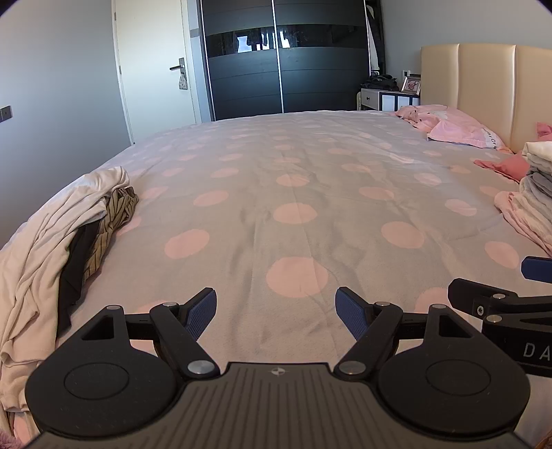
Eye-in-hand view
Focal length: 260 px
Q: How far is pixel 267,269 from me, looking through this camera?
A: roughly 0.303 metres
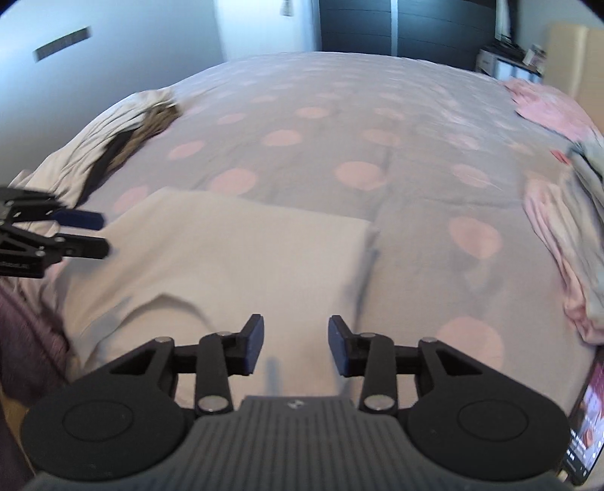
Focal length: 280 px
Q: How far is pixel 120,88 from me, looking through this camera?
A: roughly 1.316 metres
